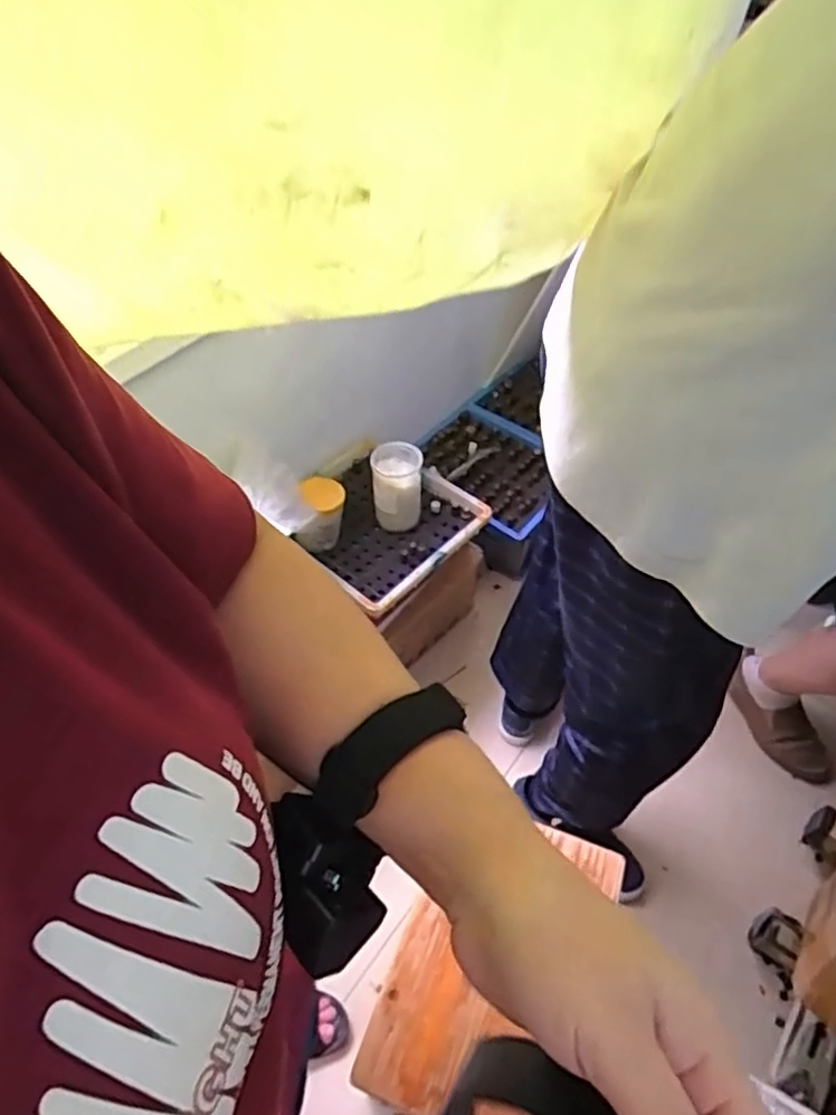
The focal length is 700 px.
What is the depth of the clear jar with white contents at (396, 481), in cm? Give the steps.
Opposite edges: (396, 441), (396, 533)
True span ≈ 16.4 cm
Apparent span = 533 - 441 = 92 px
Distance from the camera = focal length × true span / apparent span = 700 × 16.4 / 92 = 124.8 cm
